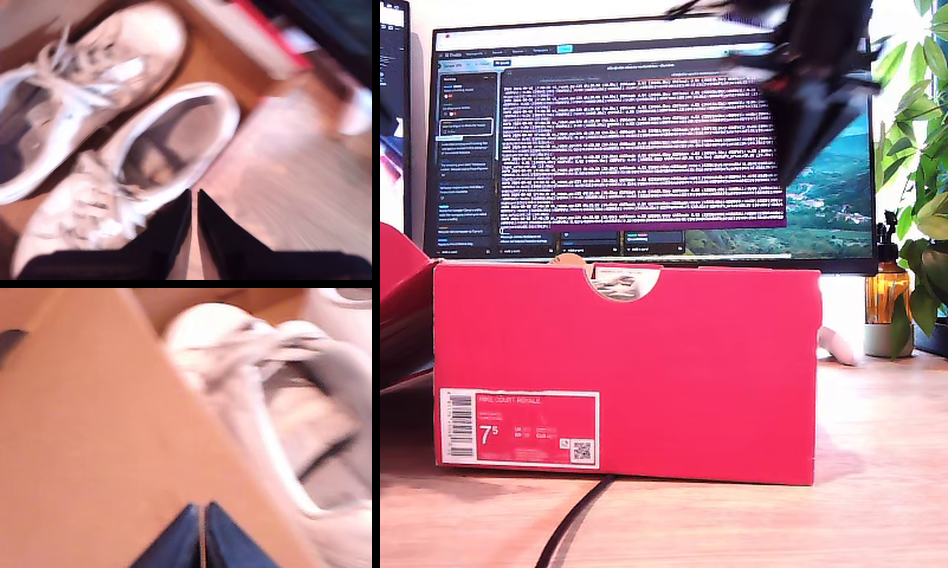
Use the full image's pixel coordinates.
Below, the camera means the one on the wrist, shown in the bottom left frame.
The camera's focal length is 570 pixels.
depth from camera for the lid at (58, 450)
Options: 22.6 centimetres | 33.3 centimetres
33.3 centimetres

Find the distance between pixel (134, 527) and the camera.
Options: 45.1 centimetres | 26.9 centimetres
26.9 centimetres

Now determine: pixel (46, 414) or pixel (93, 566), which is farther from the camera?
Options: pixel (93, 566) | pixel (46, 414)
pixel (46, 414)

Guess how far pixel (339, 414) is from the lens.
Options: 134.6 centimetres | 66.4 centimetres | 16.2 centimetres | 32.8 centimetres
32.8 centimetres

What is the true 3D distance from the lid at (58, 450) to pixel (46, 414)?
Options: 7.0 centimetres | 3.4 centimetres
3.4 centimetres

Report the depth value at pixel (167, 443).
Options: 49.3 centimetres | 27.4 centimetres
27.4 centimetres

Is it pixel (229, 428) or pixel (208, 490) that's closer to the camera?
Options: pixel (229, 428) | pixel (208, 490)
pixel (208, 490)

Please estimate how far pixel (93, 566) lies from pixel (167, 443).
Options: 7.0 centimetres | 21.6 centimetres | 12.3 centimetres
7.0 centimetres

